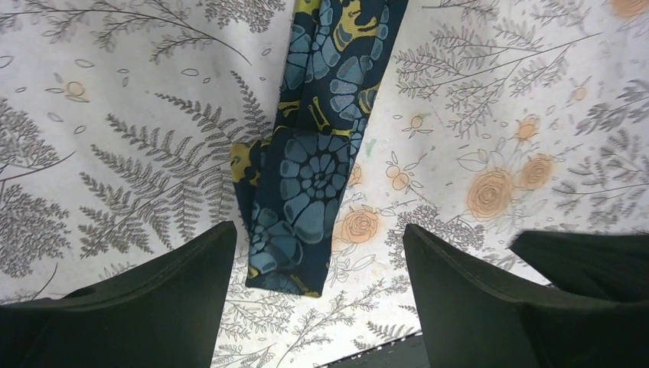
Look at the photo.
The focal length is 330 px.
<question>Fingertips: closer than 2 centimetres to the fabric near (291, 168)?</question>
<answer>No.</answer>
